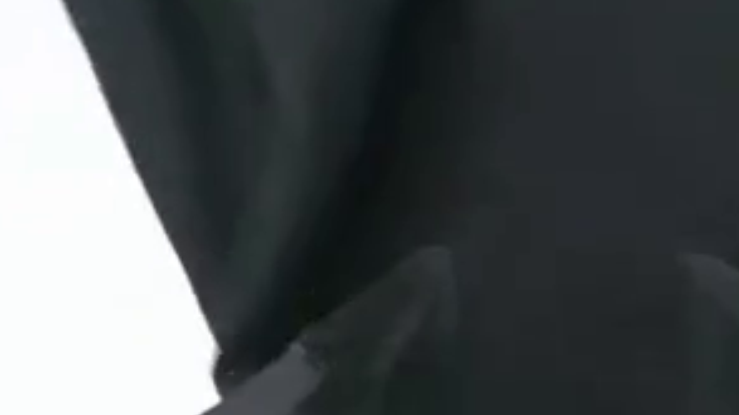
Checking: how far is the spot at pixel column 212, row 26 from my camera right now in centimetres? Round it. Spell it out. twenty-three centimetres
What is the distance between the spot at pixel column 212, row 26 and the spot at pixel column 320, row 204, measured point to point in centimetres? Round it. Spell it out. six centimetres
Along the viewing direction, how far away is the spot at pixel column 373, row 204 in centimetres? Round it. Spell it out. twenty-one centimetres
Can you tell how far the spot at pixel column 320, row 204 is from the camera in centimetres? Round it. Spell it out. twenty-one centimetres
Measured from the camera, is the spot at pixel column 614, row 328 farther than the spot at pixel column 28, row 280? True or false? false
For this image, determine the depth of the spot at pixel column 549, row 187. Give it in centimetres. Round it. Spell it out. twenty centimetres
Quick check: how far is the spot at pixel column 614, row 328 from the spot at pixel column 549, row 187 in centimetres? Round it. Spell it out. four centimetres
